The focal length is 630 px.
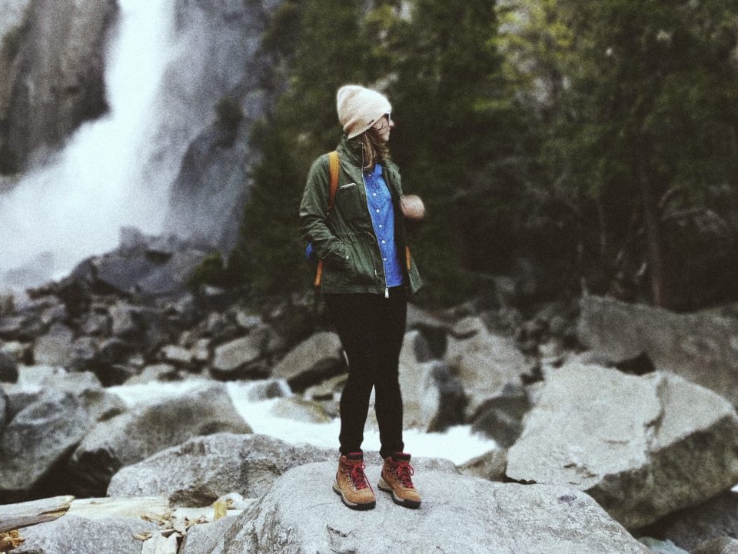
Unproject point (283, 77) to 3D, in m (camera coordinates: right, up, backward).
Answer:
(-4.99, 11.62, -36.77)

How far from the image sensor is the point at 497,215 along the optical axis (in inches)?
795

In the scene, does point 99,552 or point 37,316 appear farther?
point 37,316

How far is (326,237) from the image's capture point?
3392mm

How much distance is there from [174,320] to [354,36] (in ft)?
37.8

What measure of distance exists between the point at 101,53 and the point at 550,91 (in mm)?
43931

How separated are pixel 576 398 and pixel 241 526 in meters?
5.16

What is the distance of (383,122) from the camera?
3.61 meters

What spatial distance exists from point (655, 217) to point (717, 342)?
4.02 m

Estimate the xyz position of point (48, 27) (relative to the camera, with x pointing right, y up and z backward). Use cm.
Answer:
(-2834, 2202, -5568)

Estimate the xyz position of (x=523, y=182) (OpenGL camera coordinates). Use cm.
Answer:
(466, 283, -1901)

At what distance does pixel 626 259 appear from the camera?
56.8 feet

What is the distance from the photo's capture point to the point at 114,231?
44.0 m

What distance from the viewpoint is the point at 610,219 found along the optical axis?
1814cm

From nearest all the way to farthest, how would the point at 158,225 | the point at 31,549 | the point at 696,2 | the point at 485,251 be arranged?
the point at 31,549 → the point at 696,2 → the point at 485,251 → the point at 158,225

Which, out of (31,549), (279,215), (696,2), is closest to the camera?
(31,549)

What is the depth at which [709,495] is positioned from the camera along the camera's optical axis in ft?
21.1

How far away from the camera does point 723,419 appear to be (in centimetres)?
661

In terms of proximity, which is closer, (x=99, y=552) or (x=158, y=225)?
(x=99, y=552)

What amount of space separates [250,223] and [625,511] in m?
14.2

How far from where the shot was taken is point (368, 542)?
10.1 ft

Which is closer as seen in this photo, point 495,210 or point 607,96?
point 607,96

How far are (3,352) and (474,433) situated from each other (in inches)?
472
